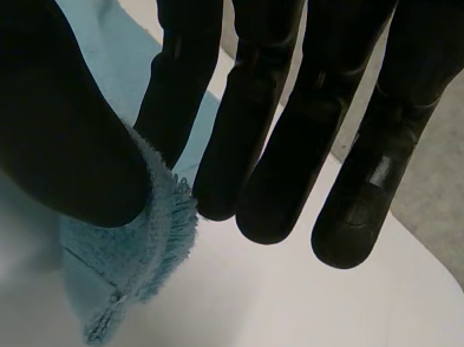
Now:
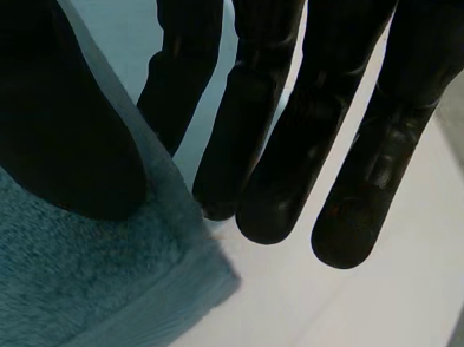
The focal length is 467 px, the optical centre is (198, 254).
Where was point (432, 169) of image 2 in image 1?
[395, 243]
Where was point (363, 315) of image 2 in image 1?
out of view
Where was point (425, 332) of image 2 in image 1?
out of view
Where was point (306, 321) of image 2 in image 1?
out of view
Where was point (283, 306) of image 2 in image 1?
out of view
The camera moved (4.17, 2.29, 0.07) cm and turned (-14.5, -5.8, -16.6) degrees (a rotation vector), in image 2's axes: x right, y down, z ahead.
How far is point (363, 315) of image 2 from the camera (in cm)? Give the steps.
In image 1: out of view, so can't triangulate
Depth by eye ~ 34.2 cm
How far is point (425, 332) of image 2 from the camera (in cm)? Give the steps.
In image 1: out of view, so can't triangulate
Depth by eye ~ 40.7 cm
